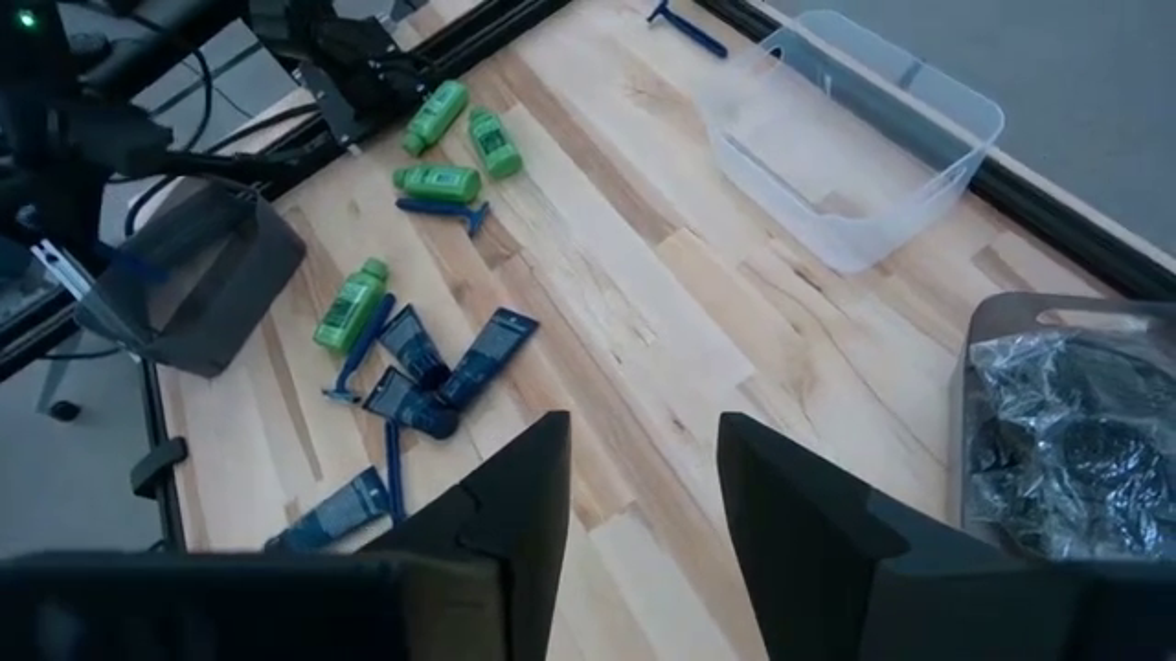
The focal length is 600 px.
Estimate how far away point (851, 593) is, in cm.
6.2
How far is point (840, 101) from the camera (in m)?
0.550
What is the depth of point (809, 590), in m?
0.071
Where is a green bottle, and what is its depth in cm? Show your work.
Location: (430, 122)
Opposite edges: (408, 152), (460, 83)
Size in pixels = √((460 - 408)² + (152 - 83)²) = 86 px
Real size ≈ 10.1 cm
Distance from the camera = focal length · real size / size in pixels = 600 · 10.1 / 86 = 70.5 cm
